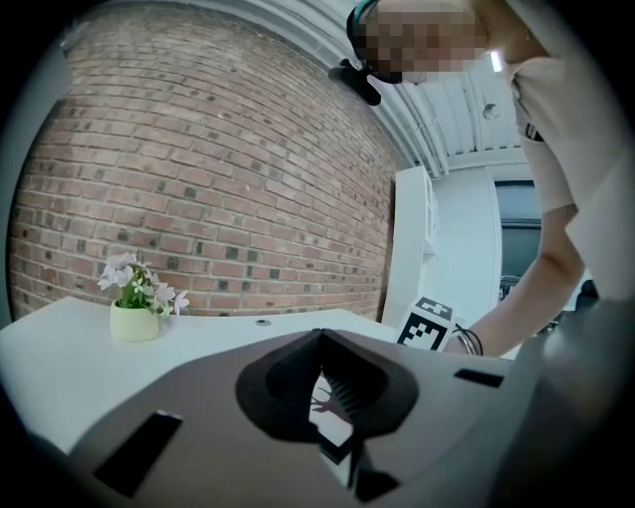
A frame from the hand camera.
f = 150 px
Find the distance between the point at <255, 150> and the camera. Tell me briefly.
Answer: Looking through the camera, the point at <255, 150> is about 19.9 inches away.
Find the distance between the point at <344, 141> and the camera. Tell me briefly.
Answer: Looking through the camera, the point at <344, 141> is about 32.7 inches away.
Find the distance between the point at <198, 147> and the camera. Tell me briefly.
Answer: Looking through the camera, the point at <198, 147> is about 14.8 inches away.
